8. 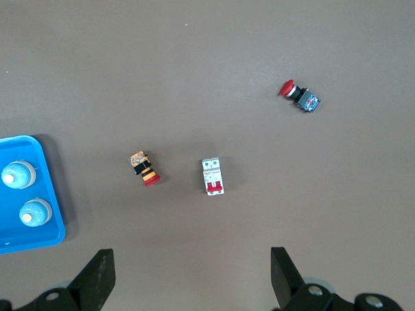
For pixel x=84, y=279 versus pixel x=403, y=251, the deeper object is pixel x=403, y=251.
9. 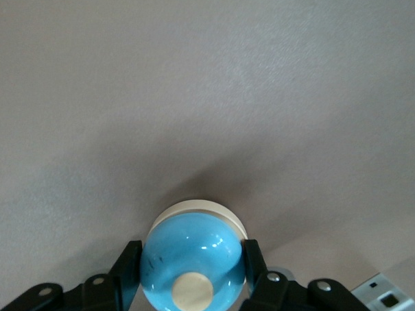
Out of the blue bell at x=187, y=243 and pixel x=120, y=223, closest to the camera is the blue bell at x=187, y=243.
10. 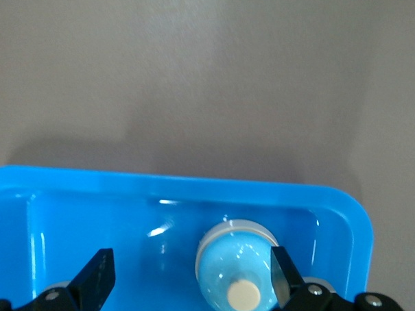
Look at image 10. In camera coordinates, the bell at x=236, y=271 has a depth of 0.164 m.
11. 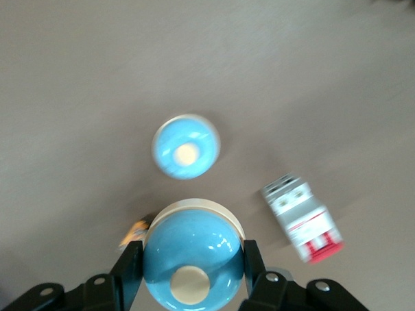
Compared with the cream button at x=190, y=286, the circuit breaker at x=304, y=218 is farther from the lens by 0.110 m.
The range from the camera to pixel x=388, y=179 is 0.301 m.
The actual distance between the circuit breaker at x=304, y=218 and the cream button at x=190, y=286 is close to 0.146 m.
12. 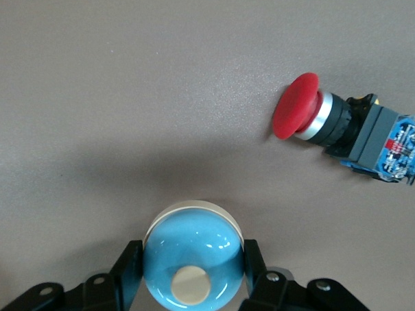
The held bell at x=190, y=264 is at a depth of 0.130 m.
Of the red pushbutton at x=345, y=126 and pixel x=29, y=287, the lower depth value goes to the red pushbutton at x=345, y=126.
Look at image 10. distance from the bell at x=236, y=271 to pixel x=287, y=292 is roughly 0.052 m
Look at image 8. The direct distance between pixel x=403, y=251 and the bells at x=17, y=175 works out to 0.916 m.
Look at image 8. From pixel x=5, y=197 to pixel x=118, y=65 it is 0.416 m.
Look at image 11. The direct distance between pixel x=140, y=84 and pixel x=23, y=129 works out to 0.126 m.
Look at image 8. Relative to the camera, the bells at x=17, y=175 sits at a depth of 0.577 m.
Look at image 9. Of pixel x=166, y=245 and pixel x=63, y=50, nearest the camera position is pixel x=166, y=245.
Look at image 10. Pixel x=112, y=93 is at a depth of 0.190 m.
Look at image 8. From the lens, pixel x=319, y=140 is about 0.594 m away.
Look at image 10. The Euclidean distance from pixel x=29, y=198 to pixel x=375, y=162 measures 0.256 m.
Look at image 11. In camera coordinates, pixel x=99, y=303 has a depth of 0.094 m.
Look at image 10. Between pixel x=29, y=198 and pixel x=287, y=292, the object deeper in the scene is pixel x=29, y=198.
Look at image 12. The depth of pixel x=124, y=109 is 0.161 m.
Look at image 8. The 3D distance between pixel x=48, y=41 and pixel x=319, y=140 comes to 0.631 m.
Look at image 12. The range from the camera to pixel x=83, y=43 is 0.157 m.
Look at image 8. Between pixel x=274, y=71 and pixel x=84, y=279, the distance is 0.549 m.
